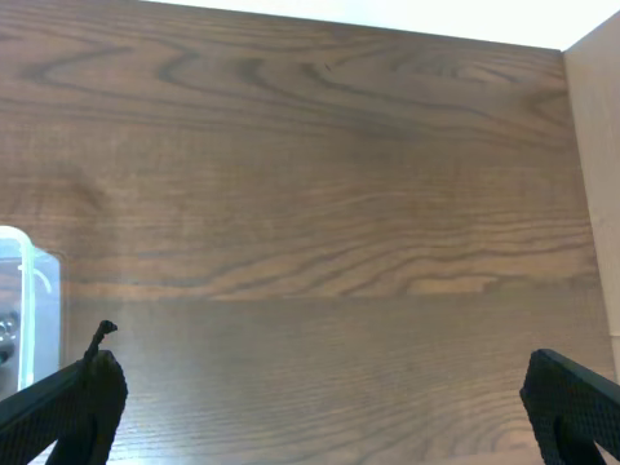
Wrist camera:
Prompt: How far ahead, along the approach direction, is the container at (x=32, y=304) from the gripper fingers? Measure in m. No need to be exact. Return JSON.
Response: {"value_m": 0.19}

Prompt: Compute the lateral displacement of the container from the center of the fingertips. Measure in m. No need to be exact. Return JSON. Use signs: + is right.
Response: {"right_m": -0.22}

